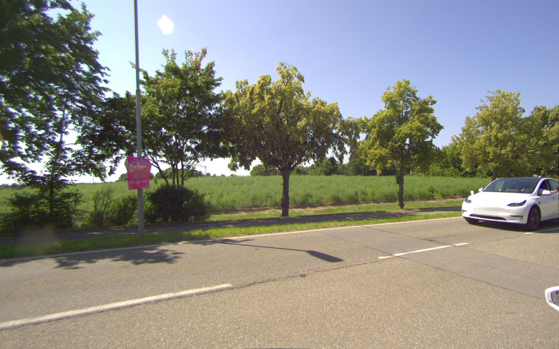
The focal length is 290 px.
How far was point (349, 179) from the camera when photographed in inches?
1593

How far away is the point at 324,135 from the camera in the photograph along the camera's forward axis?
14.8 m

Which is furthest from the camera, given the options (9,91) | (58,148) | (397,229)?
(58,148)

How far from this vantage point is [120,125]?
1301cm

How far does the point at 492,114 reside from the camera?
21.0 meters

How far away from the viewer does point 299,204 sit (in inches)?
950

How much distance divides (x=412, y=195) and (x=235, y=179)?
1005 inches

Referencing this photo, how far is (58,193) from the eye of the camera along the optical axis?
402 inches

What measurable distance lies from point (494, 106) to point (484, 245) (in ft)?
66.4

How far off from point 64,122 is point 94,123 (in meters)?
1.40

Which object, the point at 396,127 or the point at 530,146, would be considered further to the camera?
the point at 530,146

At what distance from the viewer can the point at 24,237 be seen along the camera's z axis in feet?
28.0

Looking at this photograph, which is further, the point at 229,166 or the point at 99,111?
the point at 229,166

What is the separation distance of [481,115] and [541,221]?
15617 millimetres

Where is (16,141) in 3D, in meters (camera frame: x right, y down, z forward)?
(-12.44, -1.59, 13.45)

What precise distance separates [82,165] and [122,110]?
11.3ft

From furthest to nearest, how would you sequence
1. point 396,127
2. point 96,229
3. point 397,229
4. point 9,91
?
point 396,127, point 9,91, point 96,229, point 397,229

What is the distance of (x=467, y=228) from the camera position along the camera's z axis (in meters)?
8.64

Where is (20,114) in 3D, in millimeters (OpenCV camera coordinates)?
(-13240, -3026, 14552)

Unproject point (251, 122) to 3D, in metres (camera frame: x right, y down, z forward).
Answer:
(-1.31, -2.30, 12.72)

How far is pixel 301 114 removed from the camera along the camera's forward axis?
13397 mm

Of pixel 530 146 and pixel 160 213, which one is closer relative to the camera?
pixel 160 213

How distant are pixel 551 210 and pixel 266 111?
10837 millimetres
